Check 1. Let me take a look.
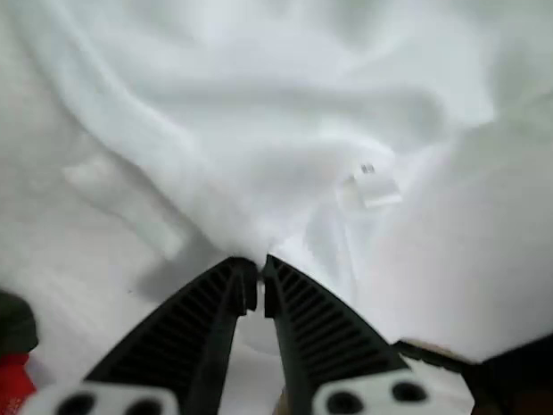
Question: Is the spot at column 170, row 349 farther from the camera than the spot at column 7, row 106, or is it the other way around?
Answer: The more distant is the spot at column 7, row 106.

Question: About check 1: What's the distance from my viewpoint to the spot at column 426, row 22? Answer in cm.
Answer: Approximately 13.4 cm.

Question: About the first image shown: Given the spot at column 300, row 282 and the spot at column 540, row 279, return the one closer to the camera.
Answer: Pretty sure it's the spot at column 300, row 282.

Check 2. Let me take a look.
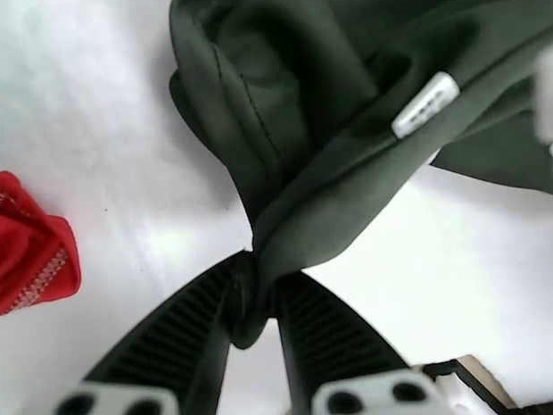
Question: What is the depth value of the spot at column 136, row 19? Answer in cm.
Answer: Looks like 13.1 cm.

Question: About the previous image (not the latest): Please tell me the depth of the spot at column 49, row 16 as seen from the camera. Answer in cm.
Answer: Roughly 12.3 cm from the viewpoint.

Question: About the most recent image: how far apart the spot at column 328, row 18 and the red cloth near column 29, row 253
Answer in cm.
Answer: ~13.2 cm

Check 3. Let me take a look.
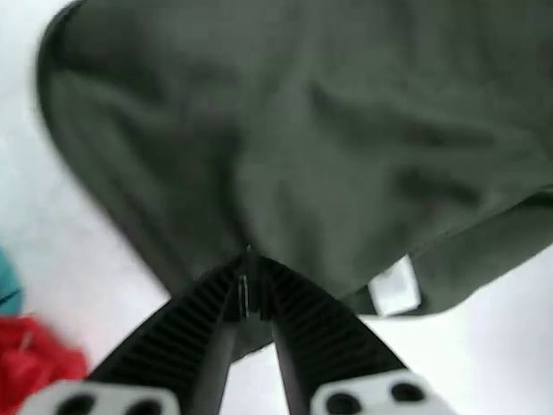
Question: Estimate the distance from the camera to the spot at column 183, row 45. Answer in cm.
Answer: Approximately 14.8 cm.

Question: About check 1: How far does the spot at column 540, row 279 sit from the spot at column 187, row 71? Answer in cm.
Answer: Somewhere around 19.0 cm.

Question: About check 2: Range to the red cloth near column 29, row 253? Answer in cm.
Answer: Around 14.7 cm.

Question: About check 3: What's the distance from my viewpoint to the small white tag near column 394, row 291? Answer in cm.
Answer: 16.3 cm or so.

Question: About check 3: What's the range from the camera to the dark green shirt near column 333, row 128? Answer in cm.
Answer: It's about 15.4 cm away.

